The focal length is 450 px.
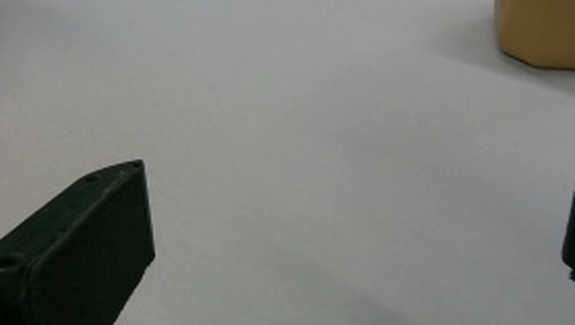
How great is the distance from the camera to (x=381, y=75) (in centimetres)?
22.9

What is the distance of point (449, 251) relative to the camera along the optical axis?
15.9cm

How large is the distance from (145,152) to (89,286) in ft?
0.471

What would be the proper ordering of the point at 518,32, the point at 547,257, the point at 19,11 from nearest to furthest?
the point at 547,257, the point at 518,32, the point at 19,11

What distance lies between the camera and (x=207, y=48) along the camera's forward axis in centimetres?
26.2

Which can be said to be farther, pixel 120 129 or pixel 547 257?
pixel 120 129

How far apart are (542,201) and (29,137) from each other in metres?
0.232

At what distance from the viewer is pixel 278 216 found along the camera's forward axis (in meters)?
0.177

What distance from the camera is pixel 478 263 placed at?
15.4 centimetres

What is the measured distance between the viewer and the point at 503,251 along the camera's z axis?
156mm

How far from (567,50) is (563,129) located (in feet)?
0.145

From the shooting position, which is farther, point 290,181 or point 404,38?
point 404,38

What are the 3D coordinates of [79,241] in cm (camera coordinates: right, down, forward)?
(-3.1, 1.2, 7.0)

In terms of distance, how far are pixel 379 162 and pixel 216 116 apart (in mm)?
83

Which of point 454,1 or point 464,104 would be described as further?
point 454,1

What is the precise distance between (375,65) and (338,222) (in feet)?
0.335

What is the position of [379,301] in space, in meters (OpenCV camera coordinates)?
(0.031, 0.046, 0.150)

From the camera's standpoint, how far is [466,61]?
0.231 metres

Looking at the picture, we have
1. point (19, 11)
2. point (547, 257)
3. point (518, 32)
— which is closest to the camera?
point (547, 257)

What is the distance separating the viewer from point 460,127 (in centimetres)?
19.9

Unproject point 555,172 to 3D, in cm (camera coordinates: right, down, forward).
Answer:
(10.9, 0.4, 17.7)

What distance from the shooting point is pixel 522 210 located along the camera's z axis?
167 millimetres

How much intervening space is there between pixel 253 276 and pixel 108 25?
20.8 centimetres
